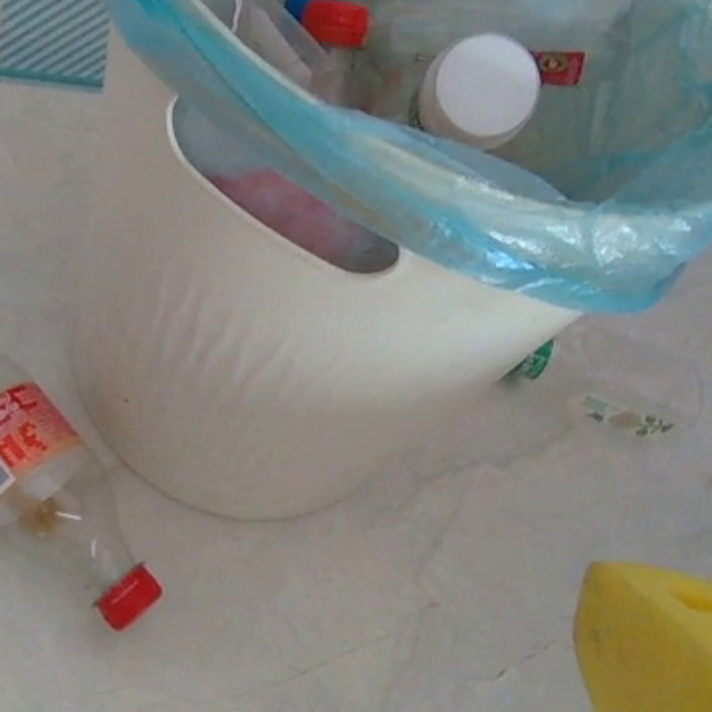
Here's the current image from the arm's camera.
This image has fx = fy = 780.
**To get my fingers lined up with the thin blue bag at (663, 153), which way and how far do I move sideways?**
Right 16.1 cm

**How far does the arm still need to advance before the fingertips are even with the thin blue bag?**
23.8 cm

